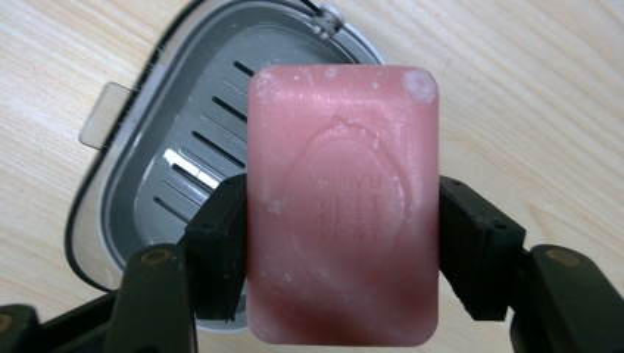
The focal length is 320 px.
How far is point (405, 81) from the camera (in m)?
0.078
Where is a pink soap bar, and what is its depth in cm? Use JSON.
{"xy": [343, 122], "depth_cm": 7.8}
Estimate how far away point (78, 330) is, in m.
0.061
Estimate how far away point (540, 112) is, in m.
0.172
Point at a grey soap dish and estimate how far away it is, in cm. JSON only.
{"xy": [165, 128], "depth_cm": 12.9}
